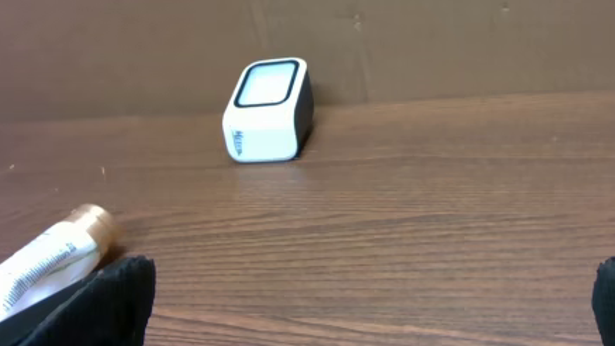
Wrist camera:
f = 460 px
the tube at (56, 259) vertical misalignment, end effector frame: Down 18.6 cm.
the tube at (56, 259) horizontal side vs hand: Left.
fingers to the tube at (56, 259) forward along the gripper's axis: 21.0 cm.
